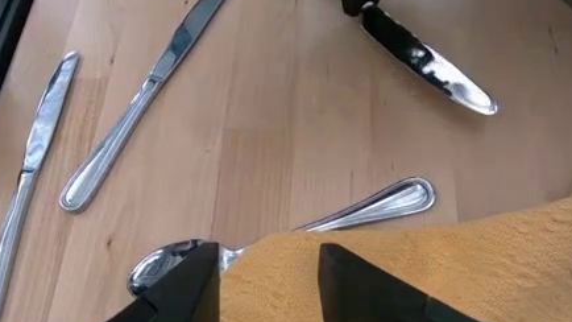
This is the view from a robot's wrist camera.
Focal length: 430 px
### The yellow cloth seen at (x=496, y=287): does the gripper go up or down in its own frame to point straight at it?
Shift down.

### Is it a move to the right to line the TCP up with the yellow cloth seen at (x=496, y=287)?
yes

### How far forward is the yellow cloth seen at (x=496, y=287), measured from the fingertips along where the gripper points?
About 0.07m, forward only.

